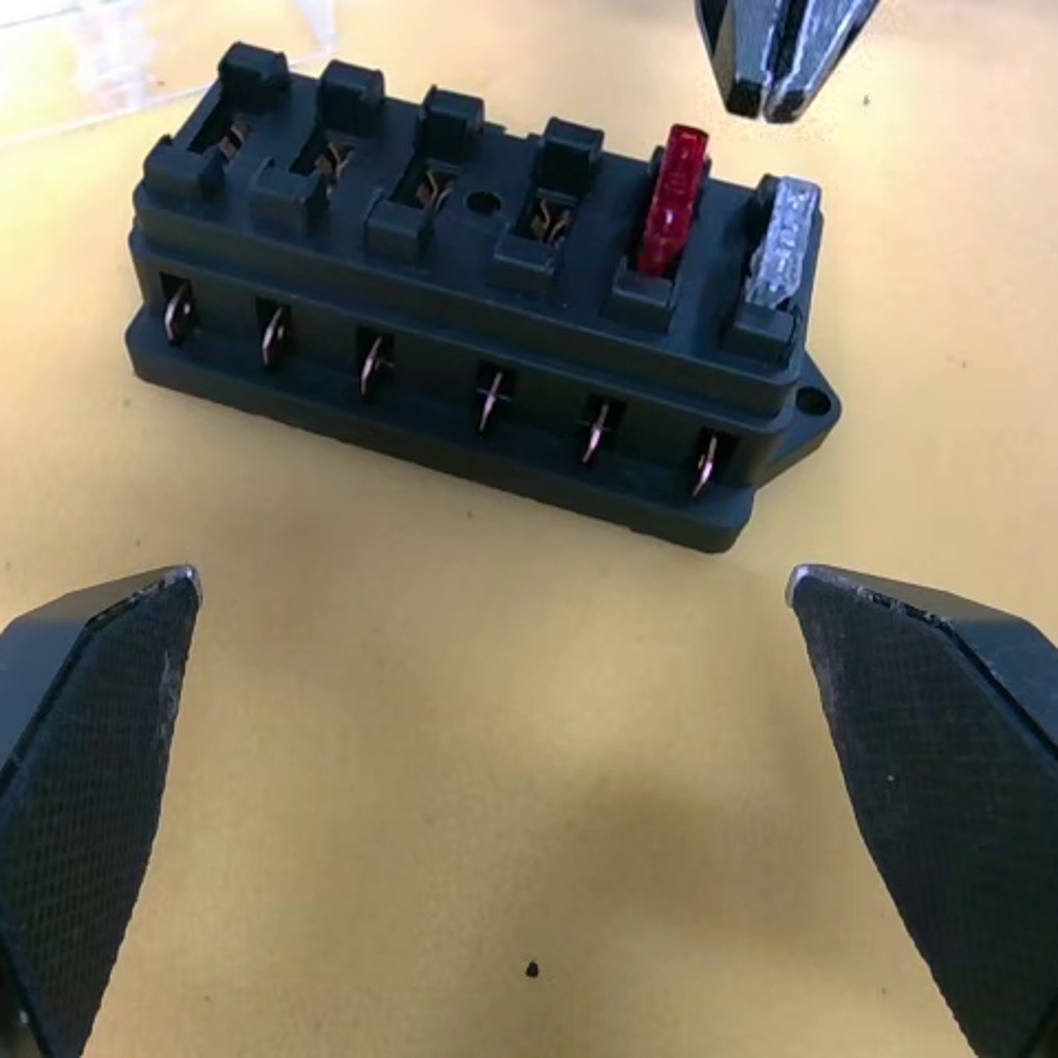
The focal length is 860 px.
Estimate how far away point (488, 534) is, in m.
0.12
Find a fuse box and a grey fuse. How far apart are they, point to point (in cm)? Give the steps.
Fuse box: at (470, 311), depth ≈ 11.2 cm
Grey fuse: at (779, 236), depth ≈ 11.0 cm
Difference across the image ≈ 4.1 cm
Depth difference = 11.2 - 11.0 = 0.2 cm
Distance = √(difference across the image² + depth difference²) = √(4.1² + 0.2²) = 4.1 cm
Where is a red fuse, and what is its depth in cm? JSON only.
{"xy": [677, 201], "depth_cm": 11.4}
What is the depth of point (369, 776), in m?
0.10
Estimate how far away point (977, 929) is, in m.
0.07
